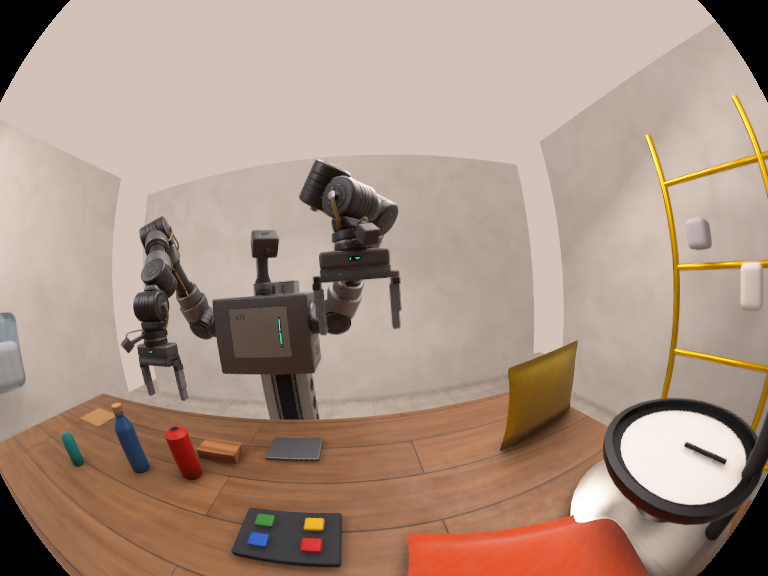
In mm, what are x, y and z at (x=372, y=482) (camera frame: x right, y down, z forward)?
(-24, 408, 432)

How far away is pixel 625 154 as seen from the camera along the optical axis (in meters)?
1.108

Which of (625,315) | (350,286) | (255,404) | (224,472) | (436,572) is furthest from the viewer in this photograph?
(255,404)

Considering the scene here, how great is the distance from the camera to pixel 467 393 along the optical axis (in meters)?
2.453

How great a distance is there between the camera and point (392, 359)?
254.5cm

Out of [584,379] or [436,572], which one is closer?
[436,572]

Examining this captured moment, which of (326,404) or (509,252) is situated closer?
(326,404)

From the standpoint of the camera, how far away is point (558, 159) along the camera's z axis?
6.126 feet

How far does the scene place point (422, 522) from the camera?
309 mm

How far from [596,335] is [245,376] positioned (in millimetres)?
3441

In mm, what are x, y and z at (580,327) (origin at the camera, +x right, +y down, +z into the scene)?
(1805, 363, 1861)

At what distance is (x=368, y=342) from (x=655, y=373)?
256.4 centimetres

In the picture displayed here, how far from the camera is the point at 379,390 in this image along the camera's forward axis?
253.4cm

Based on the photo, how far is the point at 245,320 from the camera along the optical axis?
0.765 meters

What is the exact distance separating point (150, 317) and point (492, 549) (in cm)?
75.2

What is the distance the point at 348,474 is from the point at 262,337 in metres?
0.513

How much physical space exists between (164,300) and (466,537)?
29.22 inches

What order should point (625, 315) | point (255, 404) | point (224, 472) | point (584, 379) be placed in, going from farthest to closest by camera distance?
1. point (255, 404)
2. point (584, 379)
3. point (625, 315)
4. point (224, 472)

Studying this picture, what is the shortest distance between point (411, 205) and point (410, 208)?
0.116 ft

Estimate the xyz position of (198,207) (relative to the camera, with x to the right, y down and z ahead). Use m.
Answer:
(-2.109, -0.915, 2.292)

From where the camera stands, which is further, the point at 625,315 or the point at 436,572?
the point at 625,315

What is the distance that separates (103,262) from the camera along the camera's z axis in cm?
146.3

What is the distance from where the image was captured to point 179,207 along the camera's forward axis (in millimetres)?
2258
